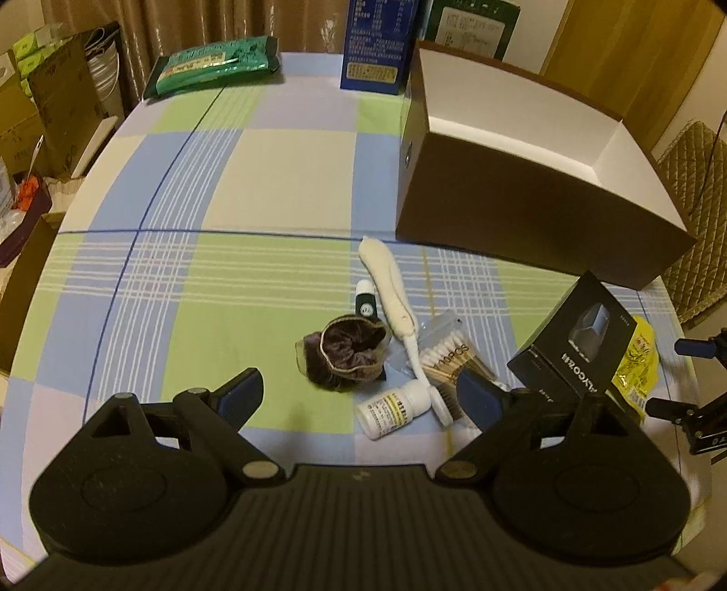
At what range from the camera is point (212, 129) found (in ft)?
1.240

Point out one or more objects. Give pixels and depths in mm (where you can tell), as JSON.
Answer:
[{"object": "green carton", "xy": [468, 27], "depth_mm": 347}, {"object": "brown scrunchie", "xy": [345, 352], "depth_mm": 207}, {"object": "quilted chair", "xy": [695, 218]}, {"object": "green packet", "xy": [211, 63], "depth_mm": 398}, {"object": "brown box", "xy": [522, 200], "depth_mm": 253}, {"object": "small dark tube", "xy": [365, 304], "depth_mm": 267}]

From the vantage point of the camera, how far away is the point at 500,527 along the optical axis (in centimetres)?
4.4

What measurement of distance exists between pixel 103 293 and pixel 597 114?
663mm

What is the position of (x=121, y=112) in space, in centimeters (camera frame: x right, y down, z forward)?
(-106.7, -79.8, 107.6)

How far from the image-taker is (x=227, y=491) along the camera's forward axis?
0.052 metres

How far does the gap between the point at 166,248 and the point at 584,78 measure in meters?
0.858

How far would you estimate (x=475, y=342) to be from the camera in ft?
0.902

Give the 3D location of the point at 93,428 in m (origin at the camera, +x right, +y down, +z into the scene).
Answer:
(-0.071, 0.036, 0.063)

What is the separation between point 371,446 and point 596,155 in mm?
545

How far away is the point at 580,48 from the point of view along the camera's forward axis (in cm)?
46.7

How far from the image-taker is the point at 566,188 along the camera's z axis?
0.231 metres

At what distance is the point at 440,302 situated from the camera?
292 mm

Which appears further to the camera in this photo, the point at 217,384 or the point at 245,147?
the point at 245,147

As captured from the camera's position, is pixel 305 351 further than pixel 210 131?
No

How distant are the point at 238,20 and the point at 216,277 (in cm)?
131.2

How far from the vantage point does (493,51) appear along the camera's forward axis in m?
0.376

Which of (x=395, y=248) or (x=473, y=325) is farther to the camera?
(x=395, y=248)
